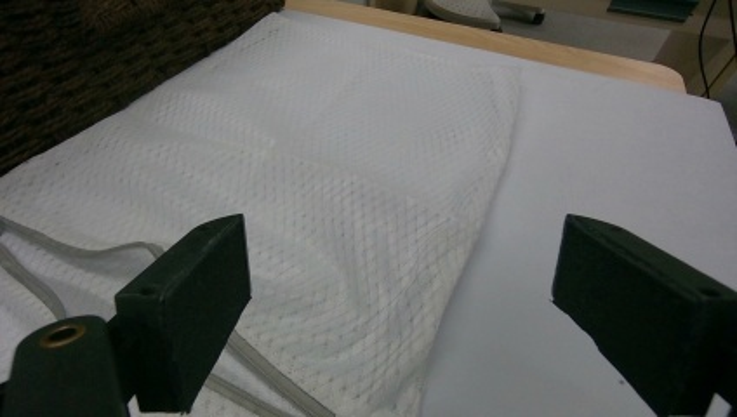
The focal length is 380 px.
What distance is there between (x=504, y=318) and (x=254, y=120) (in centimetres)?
21.8

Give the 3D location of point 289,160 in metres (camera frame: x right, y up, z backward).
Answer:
(-0.051, 0.031, -0.246)

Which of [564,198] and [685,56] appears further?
[685,56]

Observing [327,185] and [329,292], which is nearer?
[329,292]

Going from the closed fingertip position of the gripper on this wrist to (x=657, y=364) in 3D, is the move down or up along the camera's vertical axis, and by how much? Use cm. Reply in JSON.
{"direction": "down", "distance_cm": 2.2}

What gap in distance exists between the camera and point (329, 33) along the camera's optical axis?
1.280 ft

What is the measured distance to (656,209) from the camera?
23.5 centimetres

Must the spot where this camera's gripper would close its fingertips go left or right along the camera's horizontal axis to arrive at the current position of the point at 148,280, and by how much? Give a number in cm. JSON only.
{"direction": "left", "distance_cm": 4.8}

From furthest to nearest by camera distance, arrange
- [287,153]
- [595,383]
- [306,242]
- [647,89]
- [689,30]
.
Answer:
[689,30] → [647,89] → [287,153] → [306,242] → [595,383]

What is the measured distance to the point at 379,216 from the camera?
0.217 m

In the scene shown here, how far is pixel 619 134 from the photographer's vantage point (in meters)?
0.287

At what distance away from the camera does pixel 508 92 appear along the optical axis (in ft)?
1.028

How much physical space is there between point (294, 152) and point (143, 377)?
0.685ft

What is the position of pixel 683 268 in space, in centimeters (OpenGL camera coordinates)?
(5.9, -1.1, -7.0)

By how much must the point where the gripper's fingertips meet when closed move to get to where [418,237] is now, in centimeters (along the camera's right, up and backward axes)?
(1.9, -1.0, -9.7)

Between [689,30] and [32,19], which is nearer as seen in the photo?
[32,19]

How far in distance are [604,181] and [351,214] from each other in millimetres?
172

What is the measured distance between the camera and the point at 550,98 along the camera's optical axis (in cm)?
31.9

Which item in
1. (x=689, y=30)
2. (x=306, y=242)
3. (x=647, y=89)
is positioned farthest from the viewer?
(x=689, y=30)

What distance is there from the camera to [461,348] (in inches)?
6.82

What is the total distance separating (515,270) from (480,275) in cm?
2.0

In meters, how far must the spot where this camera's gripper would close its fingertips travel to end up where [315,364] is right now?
0.088

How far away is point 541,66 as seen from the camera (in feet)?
1.165

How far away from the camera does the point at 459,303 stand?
0.188 m

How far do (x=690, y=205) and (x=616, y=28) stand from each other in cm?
198.9

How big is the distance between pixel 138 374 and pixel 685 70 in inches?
66.05

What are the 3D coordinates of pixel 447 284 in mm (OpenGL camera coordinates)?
(40, -38, -191)
